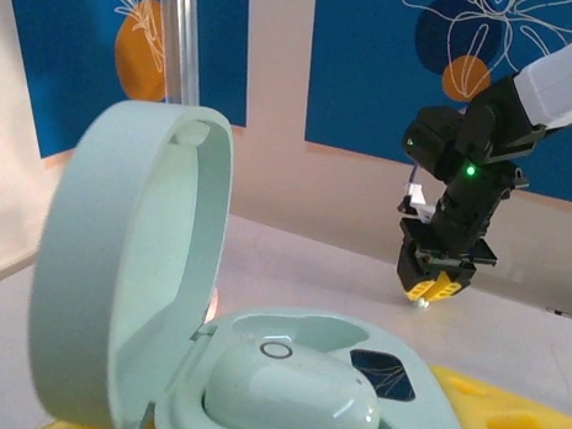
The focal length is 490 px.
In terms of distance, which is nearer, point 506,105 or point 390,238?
point 506,105

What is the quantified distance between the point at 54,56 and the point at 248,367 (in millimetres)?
668

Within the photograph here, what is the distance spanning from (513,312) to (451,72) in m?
0.325

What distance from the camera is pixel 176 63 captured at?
81.3 cm

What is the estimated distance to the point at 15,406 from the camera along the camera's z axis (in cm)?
44.9

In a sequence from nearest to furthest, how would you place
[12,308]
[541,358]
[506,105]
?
[506,105], [541,358], [12,308]

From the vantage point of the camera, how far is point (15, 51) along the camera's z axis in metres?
0.586

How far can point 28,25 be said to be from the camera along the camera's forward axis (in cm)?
59.2

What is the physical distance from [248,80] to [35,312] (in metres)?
0.762

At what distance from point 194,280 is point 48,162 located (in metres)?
0.607

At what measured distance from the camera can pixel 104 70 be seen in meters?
0.709

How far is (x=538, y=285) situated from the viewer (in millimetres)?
687

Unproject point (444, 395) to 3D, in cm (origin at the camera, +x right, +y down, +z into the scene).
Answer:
(2.8, 3.2, 8.5)

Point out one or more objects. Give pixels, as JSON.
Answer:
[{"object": "lid", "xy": [130, 266]}]

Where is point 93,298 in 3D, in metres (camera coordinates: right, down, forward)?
(-0.026, 0.012, 0.067)

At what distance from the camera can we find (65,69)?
65.3 cm

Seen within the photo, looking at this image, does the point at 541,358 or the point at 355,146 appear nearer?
the point at 541,358

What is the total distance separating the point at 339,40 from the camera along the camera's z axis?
0.697 m
